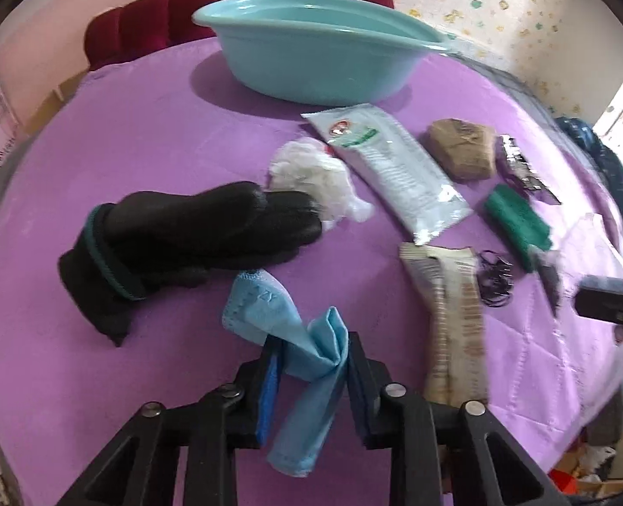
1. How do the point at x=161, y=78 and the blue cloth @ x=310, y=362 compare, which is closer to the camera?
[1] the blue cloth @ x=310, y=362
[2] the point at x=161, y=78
1
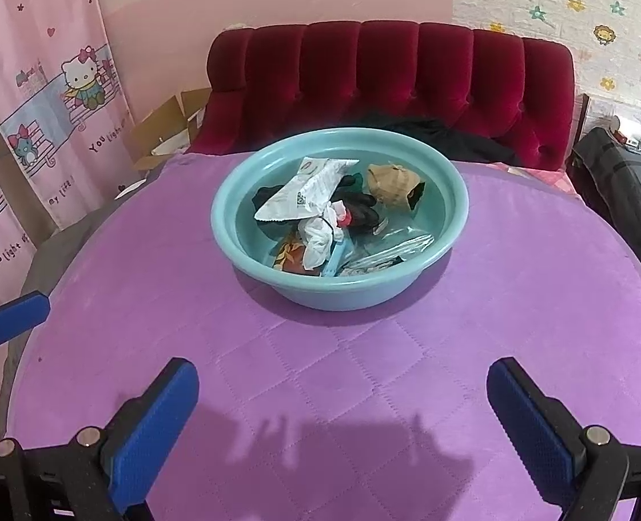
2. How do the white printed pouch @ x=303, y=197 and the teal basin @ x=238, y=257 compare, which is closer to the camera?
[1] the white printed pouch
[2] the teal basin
2
